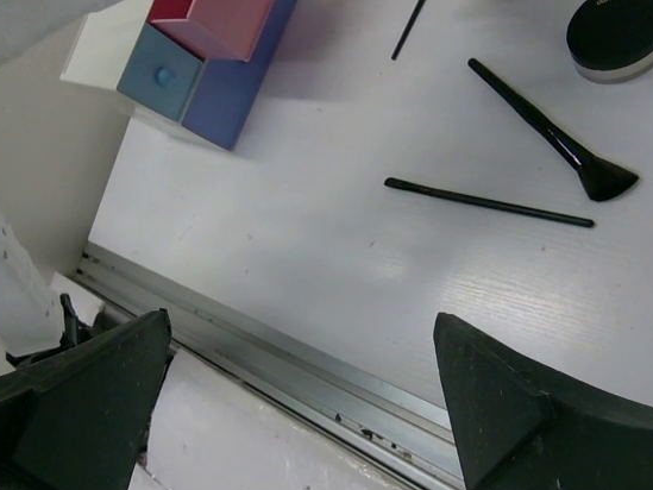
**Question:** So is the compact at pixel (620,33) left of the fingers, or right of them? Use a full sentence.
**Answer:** To bring the tool in line with the compact at pixel (620,33), nudge it right.

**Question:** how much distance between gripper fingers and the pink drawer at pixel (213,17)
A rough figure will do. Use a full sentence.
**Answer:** Measured from the fingertips, the pink drawer at pixel (213,17) is 39 centimeters away.

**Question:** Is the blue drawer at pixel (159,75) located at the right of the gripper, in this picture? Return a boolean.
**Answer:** False

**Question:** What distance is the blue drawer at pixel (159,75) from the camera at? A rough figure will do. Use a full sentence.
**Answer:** Relative to the camera, the blue drawer at pixel (159,75) sits at a depth of 49 centimeters.

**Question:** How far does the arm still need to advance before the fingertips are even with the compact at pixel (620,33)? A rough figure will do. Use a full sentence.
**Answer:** In the gripper's forward direction, the gap from the tips to the compact at pixel (620,33) measures 24 centimeters.

